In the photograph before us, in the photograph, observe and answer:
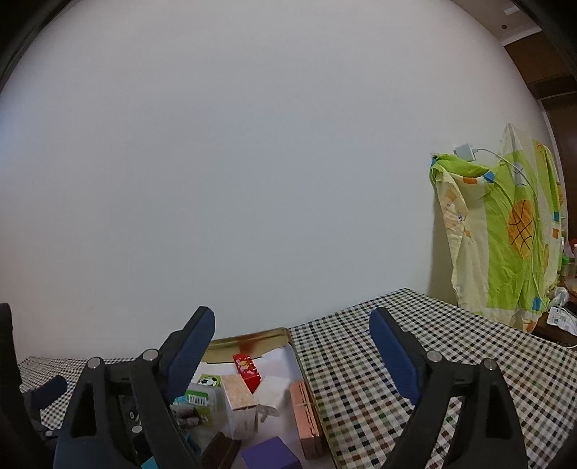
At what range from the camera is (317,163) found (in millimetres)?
405

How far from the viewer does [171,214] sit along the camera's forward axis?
0.37 metres

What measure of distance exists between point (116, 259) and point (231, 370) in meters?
0.32

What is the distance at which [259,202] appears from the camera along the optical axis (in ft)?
1.29

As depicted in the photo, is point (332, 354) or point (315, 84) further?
point (315, 84)

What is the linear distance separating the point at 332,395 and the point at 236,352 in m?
0.17

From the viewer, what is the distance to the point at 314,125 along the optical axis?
15.58 inches

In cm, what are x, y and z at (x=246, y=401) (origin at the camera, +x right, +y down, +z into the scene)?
(-4.2, 14.5, 16.7)

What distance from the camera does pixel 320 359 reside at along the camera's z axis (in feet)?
0.98

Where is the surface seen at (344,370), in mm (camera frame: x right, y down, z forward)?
(70, 169, 261)

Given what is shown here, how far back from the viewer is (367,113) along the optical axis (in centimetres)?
41.3

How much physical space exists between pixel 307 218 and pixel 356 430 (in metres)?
0.35

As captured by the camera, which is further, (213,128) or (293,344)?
(213,128)

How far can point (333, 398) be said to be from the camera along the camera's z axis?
212mm

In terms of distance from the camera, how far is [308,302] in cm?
42.8

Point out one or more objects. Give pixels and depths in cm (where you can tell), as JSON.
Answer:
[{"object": "purple block", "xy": [271, 456]}, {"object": "red box", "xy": [247, 372], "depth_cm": 24.7}, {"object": "white charger", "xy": [465, 152], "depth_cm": 43.4}]

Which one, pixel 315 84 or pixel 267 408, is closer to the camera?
pixel 267 408

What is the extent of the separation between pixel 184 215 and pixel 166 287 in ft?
0.46
